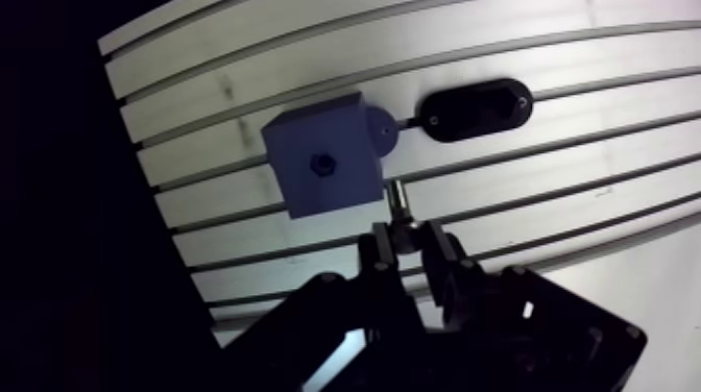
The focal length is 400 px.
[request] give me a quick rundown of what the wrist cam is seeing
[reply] A dark gripper reaches in from the bottom over a light, slotted metal surface. A blue-purple block with a hole in its face and a black rounded part are mounted on the surface. The left side of the view is almost completely dark.
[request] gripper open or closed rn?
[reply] It's mostly closed, with its fingers around a small shiny metal piece.
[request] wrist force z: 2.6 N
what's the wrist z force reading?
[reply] 2.6 N
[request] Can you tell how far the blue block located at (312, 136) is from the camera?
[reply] 285 millimetres
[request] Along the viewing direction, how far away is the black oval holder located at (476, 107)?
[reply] 320 millimetres
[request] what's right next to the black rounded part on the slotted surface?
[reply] The blue-purple block with the hole is next to it, on its left.
